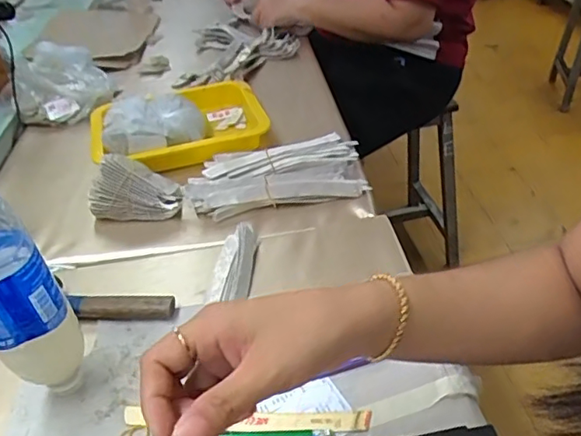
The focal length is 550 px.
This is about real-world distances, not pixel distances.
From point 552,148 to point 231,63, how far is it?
146.0 centimetres

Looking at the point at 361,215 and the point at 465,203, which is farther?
the point at 465,203

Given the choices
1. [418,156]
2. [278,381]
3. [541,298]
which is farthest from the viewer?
[418,156]

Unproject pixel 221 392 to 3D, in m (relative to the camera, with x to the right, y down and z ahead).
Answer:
(-0.035, 0.088, 0.278)

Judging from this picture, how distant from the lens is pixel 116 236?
68.8 cm

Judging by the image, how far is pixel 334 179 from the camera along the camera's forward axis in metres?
0.697

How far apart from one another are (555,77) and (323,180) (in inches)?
88.47

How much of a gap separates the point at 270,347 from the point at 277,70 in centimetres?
84.0

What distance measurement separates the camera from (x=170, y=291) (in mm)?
582

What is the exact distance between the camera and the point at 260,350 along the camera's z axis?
0.935ft

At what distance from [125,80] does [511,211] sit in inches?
50.79

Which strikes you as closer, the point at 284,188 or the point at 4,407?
the point at 4,407

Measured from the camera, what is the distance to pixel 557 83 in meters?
2.488

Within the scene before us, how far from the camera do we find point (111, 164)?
66.8cm

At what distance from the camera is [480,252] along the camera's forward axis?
5.446 ft

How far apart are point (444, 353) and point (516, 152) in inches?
70.21

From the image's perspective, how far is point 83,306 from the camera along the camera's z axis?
22.24 inches

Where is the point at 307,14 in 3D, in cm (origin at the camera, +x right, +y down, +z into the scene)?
(3.5, -41.9, 113.3)

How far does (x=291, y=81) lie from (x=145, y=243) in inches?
19.22

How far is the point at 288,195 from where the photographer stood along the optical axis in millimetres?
696

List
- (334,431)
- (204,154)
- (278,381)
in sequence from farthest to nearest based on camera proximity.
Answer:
(204,154) → (334,431) → (278,381)

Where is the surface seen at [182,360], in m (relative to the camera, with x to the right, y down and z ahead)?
(-0.057, 0.075, 0.290)

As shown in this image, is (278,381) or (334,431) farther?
(334,431)
